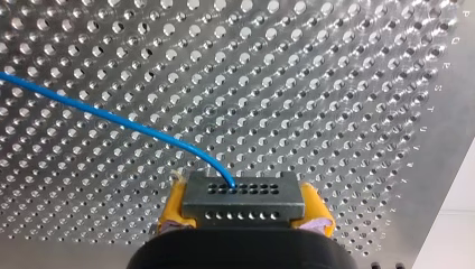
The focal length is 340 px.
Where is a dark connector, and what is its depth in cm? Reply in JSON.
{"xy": [243, 194], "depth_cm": 11.6}
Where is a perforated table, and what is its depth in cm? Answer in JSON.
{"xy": [336, 84], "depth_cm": 28.6}
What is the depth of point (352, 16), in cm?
25.5
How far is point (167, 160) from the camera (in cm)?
33.5
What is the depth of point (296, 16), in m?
0.26
